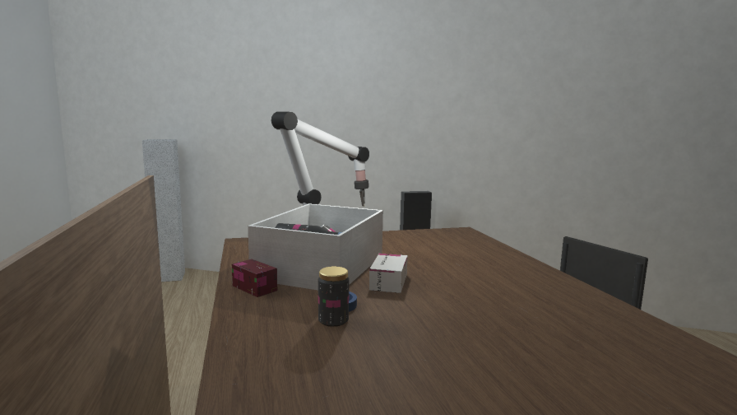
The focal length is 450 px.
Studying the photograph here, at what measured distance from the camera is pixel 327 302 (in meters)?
1.056

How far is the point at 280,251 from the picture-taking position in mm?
1320

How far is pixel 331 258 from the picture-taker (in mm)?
1267

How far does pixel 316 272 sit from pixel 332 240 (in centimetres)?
11.6

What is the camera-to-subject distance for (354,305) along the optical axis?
1169 mm

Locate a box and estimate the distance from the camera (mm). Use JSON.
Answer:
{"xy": [254, 277], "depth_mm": 1234}

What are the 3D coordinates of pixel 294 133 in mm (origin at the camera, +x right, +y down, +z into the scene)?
(-273, -270, 1638)

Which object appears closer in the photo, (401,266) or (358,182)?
(401,266)

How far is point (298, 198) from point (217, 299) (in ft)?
2.066

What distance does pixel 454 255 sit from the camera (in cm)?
166.3

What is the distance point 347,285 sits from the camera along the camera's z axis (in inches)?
42.11

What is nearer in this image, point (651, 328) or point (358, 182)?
point (651, 328)

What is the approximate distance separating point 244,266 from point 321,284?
33.3 centimetres

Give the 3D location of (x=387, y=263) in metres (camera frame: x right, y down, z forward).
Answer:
(0.056, 0.168, 1.348)

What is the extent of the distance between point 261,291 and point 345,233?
28.6cm

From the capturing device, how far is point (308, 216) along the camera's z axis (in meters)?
1.697

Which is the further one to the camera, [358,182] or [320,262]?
[358,182]

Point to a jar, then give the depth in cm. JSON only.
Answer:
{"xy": [333, 296], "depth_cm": 105.1}

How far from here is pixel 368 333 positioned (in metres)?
1.044
